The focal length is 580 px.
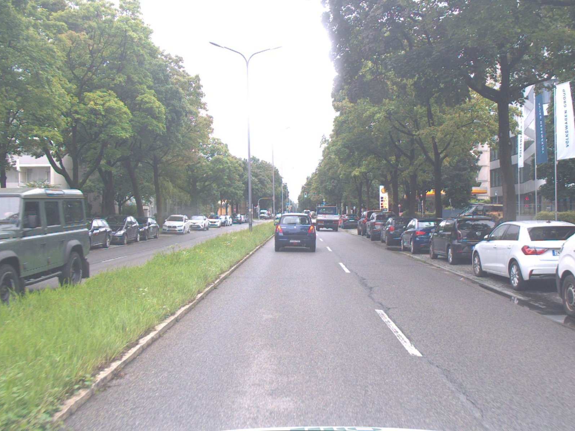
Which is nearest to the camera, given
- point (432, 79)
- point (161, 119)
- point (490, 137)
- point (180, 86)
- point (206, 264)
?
point (206, 264)

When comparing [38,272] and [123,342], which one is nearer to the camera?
[123,342]

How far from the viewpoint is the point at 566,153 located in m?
39.5

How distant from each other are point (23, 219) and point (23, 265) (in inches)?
52.2

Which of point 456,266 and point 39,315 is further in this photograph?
point 456,266

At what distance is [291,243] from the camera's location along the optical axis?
22.5 meters

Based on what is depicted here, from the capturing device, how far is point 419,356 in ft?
20.6

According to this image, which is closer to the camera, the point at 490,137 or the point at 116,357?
the point at 116,357

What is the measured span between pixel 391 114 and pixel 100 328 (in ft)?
87.2

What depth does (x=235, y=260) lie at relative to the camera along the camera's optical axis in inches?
644

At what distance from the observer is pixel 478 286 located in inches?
505

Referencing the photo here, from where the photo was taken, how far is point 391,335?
7.48 metres

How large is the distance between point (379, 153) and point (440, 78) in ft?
64.4

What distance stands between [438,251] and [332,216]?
31.7m

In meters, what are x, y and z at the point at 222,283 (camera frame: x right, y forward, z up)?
(-1.40, 12.71, -1.41)

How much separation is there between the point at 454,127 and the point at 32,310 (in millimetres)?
22688

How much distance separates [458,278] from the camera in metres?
14.3

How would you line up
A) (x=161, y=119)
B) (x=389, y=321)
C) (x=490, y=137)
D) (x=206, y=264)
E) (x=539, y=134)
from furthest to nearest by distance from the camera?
(x=539, y=134), (x=161, y=119), (x=490, y=137), (x=206, y=264), (x=389, y=321)

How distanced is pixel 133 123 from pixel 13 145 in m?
9.46

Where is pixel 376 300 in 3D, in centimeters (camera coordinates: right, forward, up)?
(159, 1029, -145)

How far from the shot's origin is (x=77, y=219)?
476 inches

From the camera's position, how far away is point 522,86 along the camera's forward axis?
20966 millimetres

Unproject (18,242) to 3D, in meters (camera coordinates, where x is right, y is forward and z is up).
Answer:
(-4.36, 9.56, -0.42)
